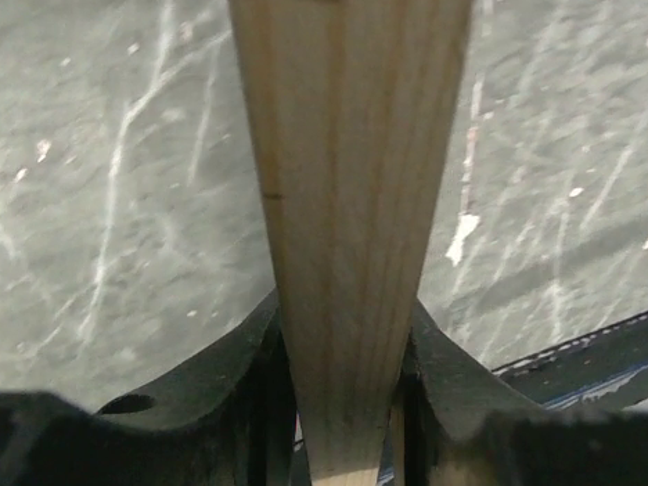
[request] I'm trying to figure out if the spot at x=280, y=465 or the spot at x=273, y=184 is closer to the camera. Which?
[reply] spot at x=273, y=184
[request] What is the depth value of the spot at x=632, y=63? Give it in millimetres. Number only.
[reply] 317
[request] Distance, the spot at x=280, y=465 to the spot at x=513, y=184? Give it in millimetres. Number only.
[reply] 259
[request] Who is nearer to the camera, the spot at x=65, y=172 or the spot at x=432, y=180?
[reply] spot at x=432, y=180
